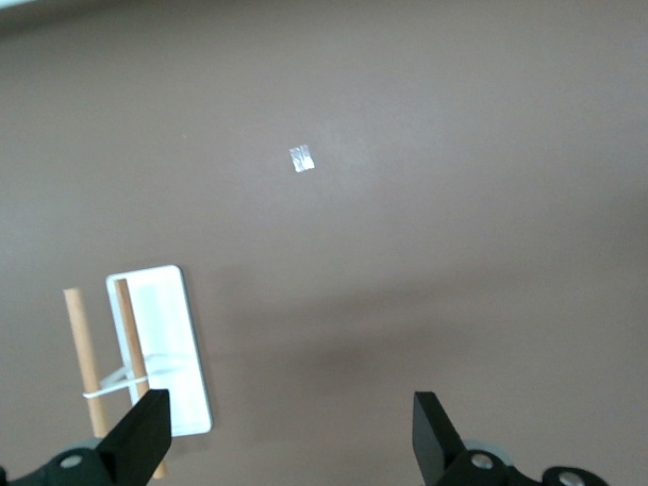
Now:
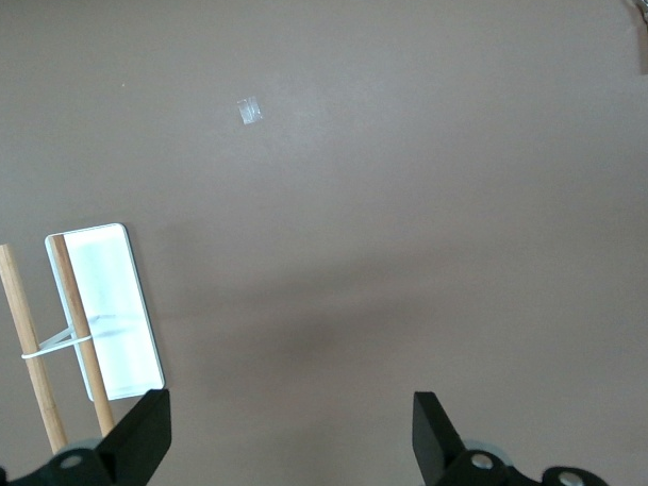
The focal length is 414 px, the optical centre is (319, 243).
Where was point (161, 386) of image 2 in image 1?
[209, 426]
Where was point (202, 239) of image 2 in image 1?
[253, 282]
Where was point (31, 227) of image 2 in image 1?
[95, 267]
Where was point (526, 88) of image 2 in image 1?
[580, 133]
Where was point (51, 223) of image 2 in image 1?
[114, 265]
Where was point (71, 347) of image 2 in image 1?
[129, 387]
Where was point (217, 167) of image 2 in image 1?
[269, 212]
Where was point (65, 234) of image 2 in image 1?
[127, 276]
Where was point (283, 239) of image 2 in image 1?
[332, 283]
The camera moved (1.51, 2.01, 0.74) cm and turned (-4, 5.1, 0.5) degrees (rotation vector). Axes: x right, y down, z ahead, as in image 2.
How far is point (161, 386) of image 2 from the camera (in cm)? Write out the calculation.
Match in image 1: (209, 426)
Lens distortion: small
Corrected for the turn = (209, 426) rotated by (4, -5.1, -0.5) degrees = (174, 398)
Disparity in x = 174 - 161 = 13 px
Pixels from centre = 174 - 319 = -145 px
Depth = (focal length · move right - pixels from centre · move ahead) / disparity = (414 · 1.51 - (-145) · 0.74) / 13 = (625.14 - (-107.3)) / 13 = 732.44 / 13 = 56.3 cm
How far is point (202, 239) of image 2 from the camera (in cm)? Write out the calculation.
Match in image 1: (253, 282)
Lens distortion: small
Corrected for the turn = (253, 282) rotated by (4, -5.1, -0.5) degrees = (215, 254)
Disparity in y = 254 - 239 = 15 px
Pixels from centre = 254 - 243 = 11 px
Depth = (focal length · move down - pixels from centre · move ahead) / disparity = (414 · 2.01 - 11 · 0.74) / 15 = (832.14 - 8.14) / 15 = 824 / 15 = 54.9 cm
